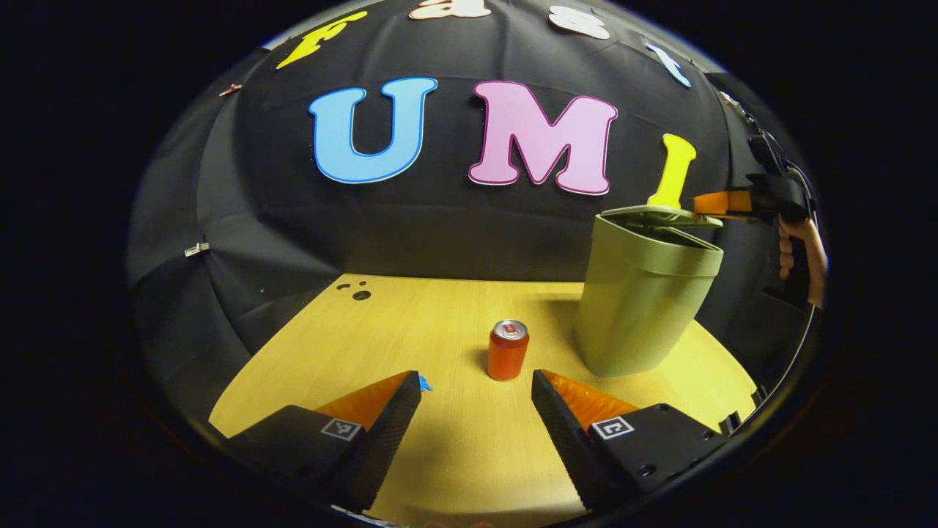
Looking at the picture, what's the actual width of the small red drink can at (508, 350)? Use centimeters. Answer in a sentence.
The span of the small red drink can at (508, 350) from edge to edge is 5.7 centimeters.
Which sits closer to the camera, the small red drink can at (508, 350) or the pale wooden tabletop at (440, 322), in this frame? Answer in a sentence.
Between the small red drink can at (508, 350) and the pale wooden tabletop at (440, 322), the one closer to the camera is the small red drink can.
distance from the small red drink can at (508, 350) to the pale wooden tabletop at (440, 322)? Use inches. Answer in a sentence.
A straight line from the small red drink can at (508, 350) to the pale wooden tabletop at (440, 322) would be 9.1 inches long.
